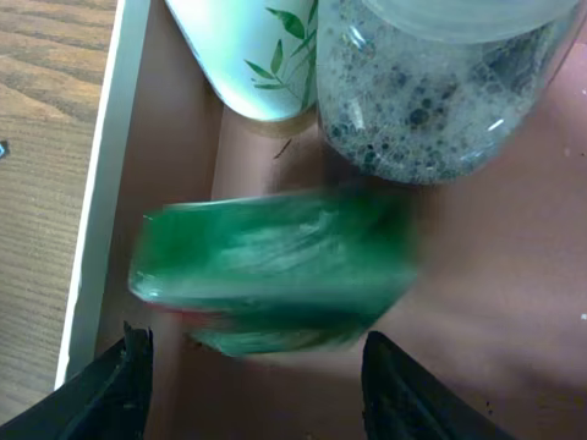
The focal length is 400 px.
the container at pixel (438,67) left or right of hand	right
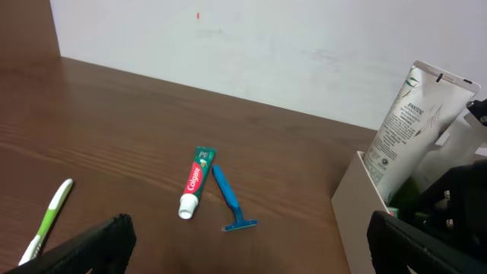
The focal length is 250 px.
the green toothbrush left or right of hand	left
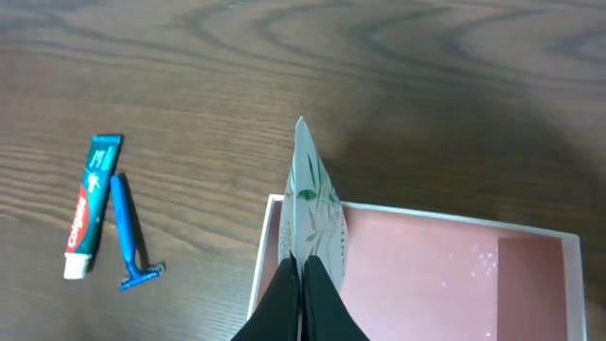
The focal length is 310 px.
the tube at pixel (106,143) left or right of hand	left
